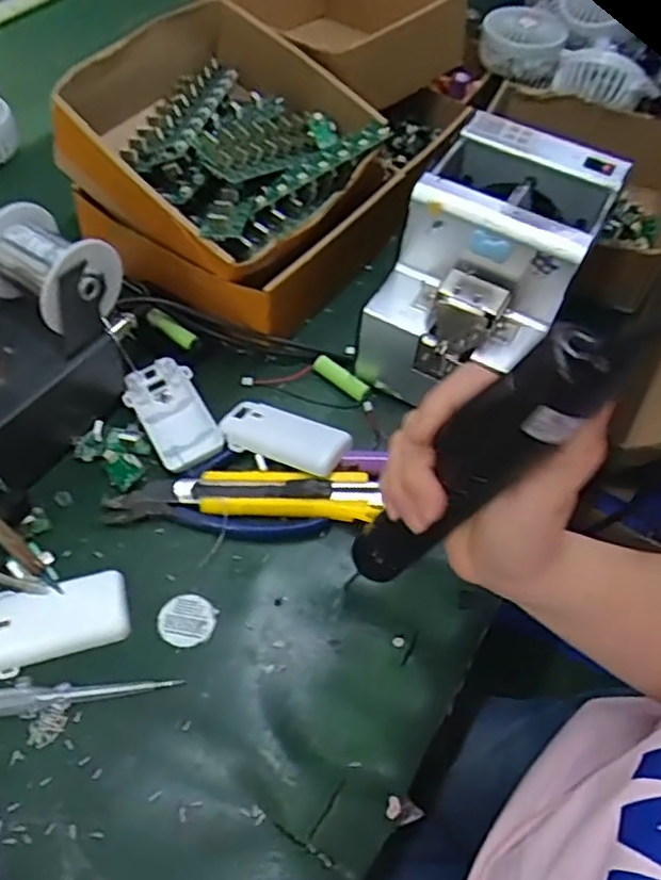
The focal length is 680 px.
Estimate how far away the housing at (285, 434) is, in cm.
49.1
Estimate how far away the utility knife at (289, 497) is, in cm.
47.2
